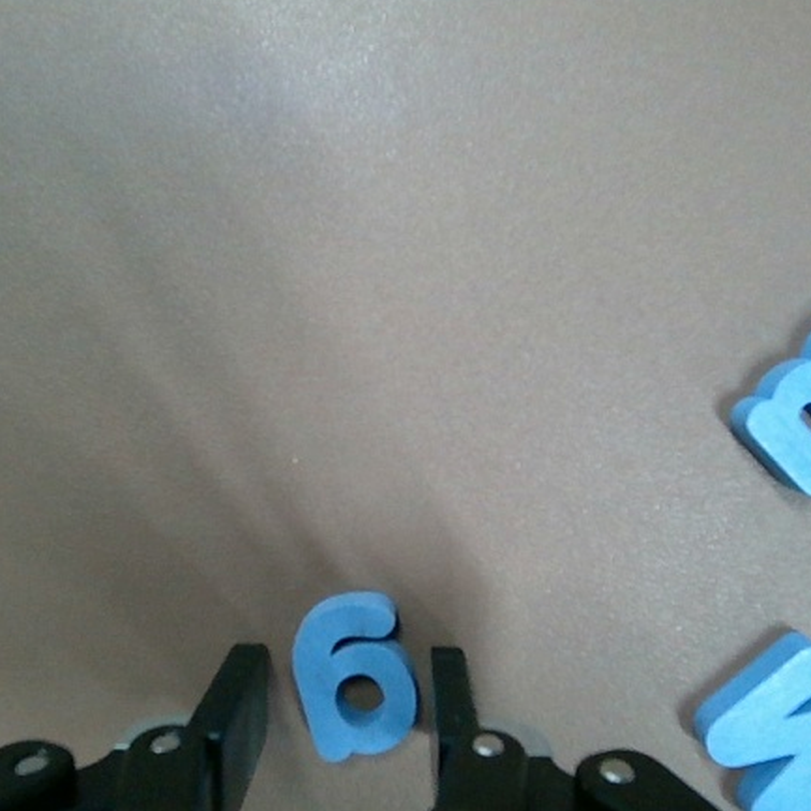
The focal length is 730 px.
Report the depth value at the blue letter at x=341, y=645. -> 5.9 in
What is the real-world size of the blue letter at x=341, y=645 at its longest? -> 1.3 in
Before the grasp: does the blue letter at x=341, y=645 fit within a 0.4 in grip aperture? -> no
